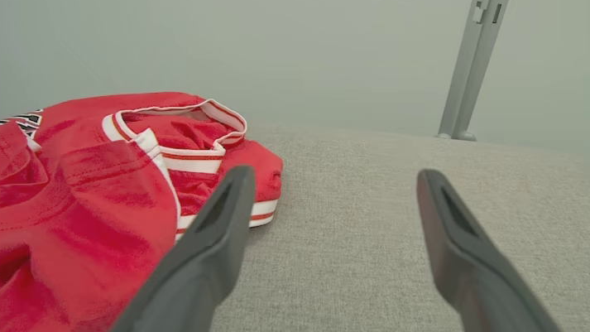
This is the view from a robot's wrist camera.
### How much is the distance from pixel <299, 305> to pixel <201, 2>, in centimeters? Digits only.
59.7

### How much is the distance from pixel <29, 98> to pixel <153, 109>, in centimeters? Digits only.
59.2

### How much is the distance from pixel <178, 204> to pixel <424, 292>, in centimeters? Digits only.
16.5

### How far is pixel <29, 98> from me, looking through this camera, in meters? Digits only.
0.804

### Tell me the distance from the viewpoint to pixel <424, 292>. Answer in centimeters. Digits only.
25.9

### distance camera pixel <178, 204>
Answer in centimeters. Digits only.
24.6

